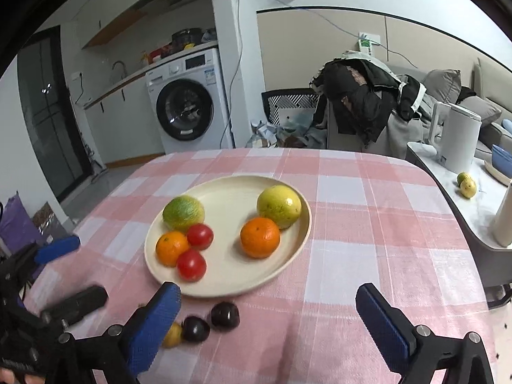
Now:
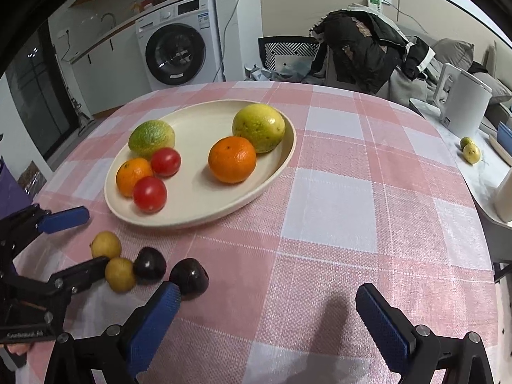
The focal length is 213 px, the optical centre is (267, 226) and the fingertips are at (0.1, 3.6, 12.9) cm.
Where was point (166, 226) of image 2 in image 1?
[210, 296]
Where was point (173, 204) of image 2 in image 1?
[211, 273]
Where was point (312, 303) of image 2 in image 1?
[332, 350]
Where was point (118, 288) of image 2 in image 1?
[167, 345]
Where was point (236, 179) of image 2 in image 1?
[264, 253]
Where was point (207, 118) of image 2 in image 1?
[231, 192]
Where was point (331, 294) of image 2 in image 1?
[346, 342]
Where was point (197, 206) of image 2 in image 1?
[233, 277]
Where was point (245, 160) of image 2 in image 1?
[272, 239]
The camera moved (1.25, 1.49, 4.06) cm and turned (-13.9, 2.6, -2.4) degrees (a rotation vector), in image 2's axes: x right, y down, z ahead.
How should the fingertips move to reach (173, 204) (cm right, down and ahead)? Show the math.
In image 1: (211, 273)
Lens distortion: too large to triangulate
Depth ≈ 17.0 cm
Right of the camera ≈ -8.2 cm
Down from the camera ≈ -1.9 cm
Offset = (right, down, depth) − fingertips = (-8.2, -1.9, 17.0) − (0.1, 3.6, 12.9) = (-8.3, -5.5, 4.1) cm
Would the fingertips close on that exact spot? no
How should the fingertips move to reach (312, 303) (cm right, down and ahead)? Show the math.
In image 1: (332, 350)
Lens distortion: too large to triangulate
Depth ≈ 12.3 cm
Right of the camera ≈ 2.8 cm
Down from the camera ≈ 4.8 cm
Offset = (right, down, depth) − fingertips = (2.8, 4.8, 12.3) − (0.1, 3.6, 12.9) = (2.7, 1.2, -0.6) cm
Would the fingertips close on that exact spot? maybe
